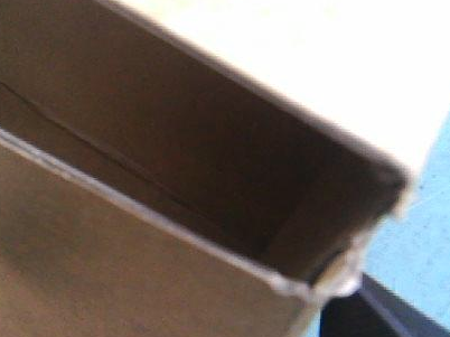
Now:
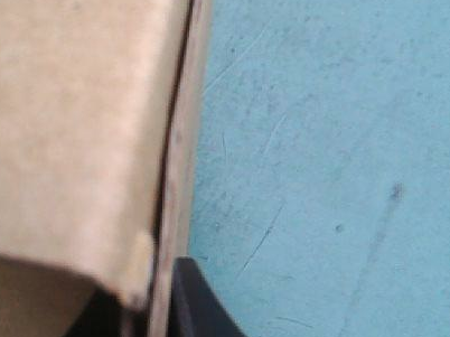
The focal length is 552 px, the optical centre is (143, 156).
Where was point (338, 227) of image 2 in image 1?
out of view
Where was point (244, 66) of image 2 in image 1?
[432, 209]
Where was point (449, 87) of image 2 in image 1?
out of view
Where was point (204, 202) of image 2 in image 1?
out of view
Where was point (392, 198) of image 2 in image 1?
out of view
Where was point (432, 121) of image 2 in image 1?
out of view
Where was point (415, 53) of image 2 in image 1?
out of view
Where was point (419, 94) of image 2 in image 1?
out of view
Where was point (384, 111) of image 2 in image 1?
out of view
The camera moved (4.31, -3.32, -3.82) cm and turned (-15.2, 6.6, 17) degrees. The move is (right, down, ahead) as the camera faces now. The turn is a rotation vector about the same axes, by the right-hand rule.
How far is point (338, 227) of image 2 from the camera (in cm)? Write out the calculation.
In image 1: out of view, so can't triangulate
Depth ~ 29.9 cm
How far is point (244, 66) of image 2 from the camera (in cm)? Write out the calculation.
In image 1: (432, 209)
Lens distortion: small
Corrected for the turn = (432, 209) rotated by (15.2, -6.6, -17) degrees = (344, -12)
Shift in x = 344 - 244 = 100 px
Pixels from centre = 344 - 143 = 201 px
Depth = (focal length * move right - pixels from centre * move ahead) / shift = (552 * 4.31 - 201 * (-3.82)) / 100 = (2379.12 - (-767.82)) / 100 = 3146.94 / 100 = 31.5 cm
